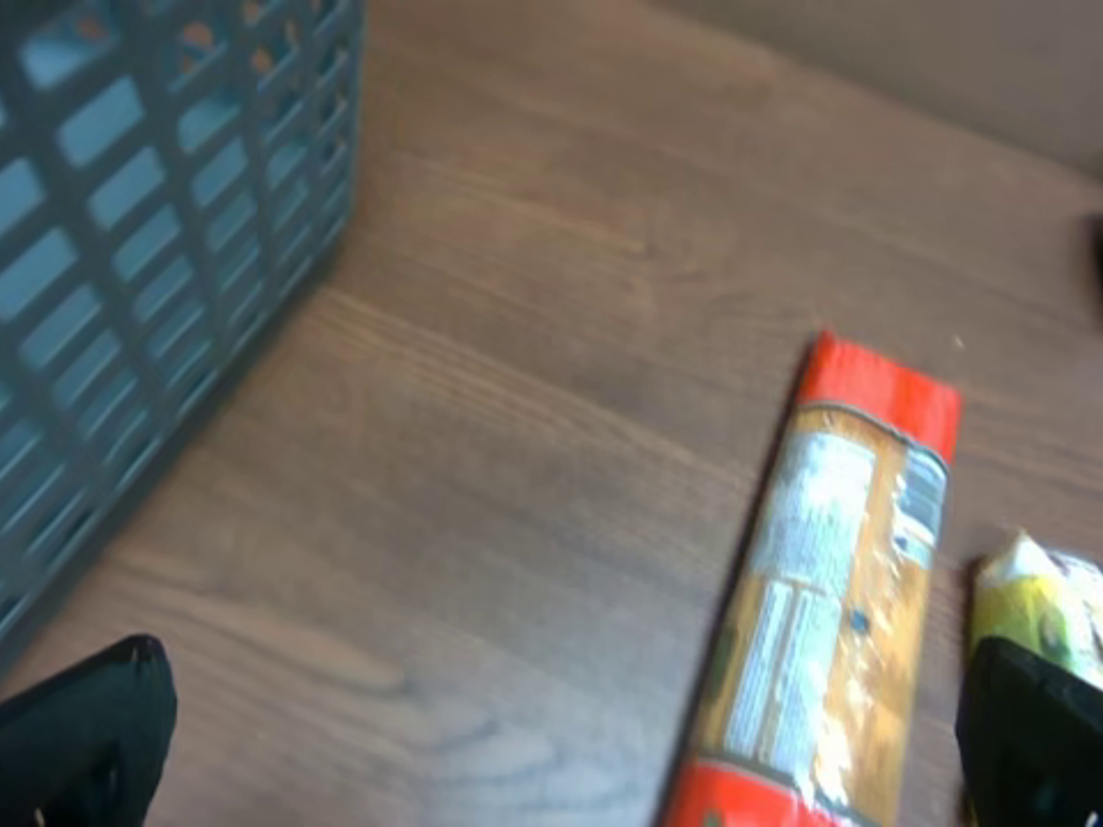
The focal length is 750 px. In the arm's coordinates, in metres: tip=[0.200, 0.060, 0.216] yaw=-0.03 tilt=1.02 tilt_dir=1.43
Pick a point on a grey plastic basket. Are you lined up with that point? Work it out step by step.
Grey plastic basket: at (83, 152)
Going straight down, the gripper lands at: (446, 807)
Gap right in the image: about -0.111 m
Gap up in the image: about 0.131 m
Image right, in the arm's axes = (cos(yaw), sin(yaw)) = (cos(-0.03), sin(-0.03)) = (1.000, -0.030)
Image up, in the arm's axes = (-sin(yaw), cos(yaw)) = (0.030, 1.000)
Move = gap right * image right + gap up * image up = -0.111 * (1.000, -0.030) + 0.131 * (0.030, 1.000) = (-0.107, 0.134) m
Goal = tip + move = (0.200, 0.060) + (-0.107, 0.134) = (0.093, 0.194) m
Distance to move = sqrt((-0.107)^2 + 0.134^2) = 0.171 m
Lined up (within 0.02 m)? 0.171 >= 0.02, so no
